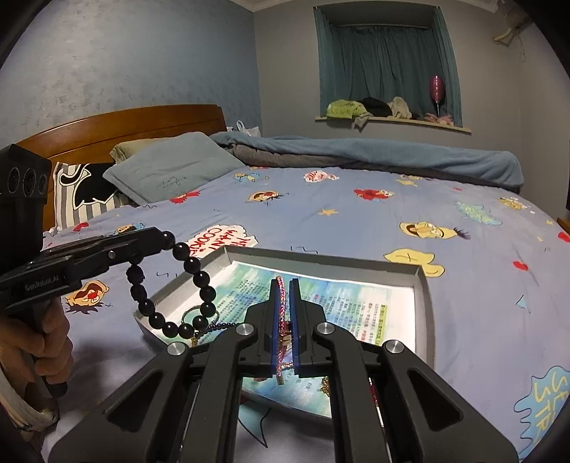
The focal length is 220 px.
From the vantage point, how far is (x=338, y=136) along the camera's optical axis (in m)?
2.014

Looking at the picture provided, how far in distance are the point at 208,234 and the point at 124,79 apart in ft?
4.583

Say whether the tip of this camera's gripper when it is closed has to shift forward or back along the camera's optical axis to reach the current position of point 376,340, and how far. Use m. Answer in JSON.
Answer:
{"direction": "forward", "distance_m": 0.052}

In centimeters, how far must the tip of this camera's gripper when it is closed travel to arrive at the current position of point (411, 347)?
14.3

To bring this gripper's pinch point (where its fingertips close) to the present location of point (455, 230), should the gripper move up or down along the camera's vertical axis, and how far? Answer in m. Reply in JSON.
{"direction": "up", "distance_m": 0.043}

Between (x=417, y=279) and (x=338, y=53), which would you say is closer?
(x=417, y=279)

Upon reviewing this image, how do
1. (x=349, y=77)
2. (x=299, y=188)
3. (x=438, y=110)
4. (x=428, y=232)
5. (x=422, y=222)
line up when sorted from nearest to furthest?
1. (x=428, y=232)
2. (x=422, y=222)
3. (x=299, y=188)
4. (x=438, y=110)
5. (x=349, y=77)

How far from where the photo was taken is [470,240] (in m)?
0.310

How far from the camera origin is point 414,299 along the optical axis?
21.5 centimetres

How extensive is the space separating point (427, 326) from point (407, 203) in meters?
0.459

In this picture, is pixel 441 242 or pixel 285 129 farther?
pixel 285 129

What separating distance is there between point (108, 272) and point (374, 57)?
303.7 cm

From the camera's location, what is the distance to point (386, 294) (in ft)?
0.774

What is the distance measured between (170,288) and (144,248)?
0.153 metres

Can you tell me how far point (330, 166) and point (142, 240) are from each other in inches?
40.84

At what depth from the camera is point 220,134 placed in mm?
1334

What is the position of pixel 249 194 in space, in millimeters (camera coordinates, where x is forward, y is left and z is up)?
(725, 111, 131)

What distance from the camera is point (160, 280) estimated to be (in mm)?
316

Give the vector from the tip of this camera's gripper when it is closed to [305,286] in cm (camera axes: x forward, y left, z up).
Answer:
(14.8, -2.9, -3.1)

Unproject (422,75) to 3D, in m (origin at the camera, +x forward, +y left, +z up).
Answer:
(1.664, -1.657, 1.867)

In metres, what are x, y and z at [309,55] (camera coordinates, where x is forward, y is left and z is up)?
(1.710, -0.280, 1.854)

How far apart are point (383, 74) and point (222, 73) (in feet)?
5.985

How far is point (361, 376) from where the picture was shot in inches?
2.09

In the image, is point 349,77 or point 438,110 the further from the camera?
point 349,77

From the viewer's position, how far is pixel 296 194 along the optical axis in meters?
0.677

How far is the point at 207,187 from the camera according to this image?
82.4 cm

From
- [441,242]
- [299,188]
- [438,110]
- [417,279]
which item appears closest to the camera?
[417,279]
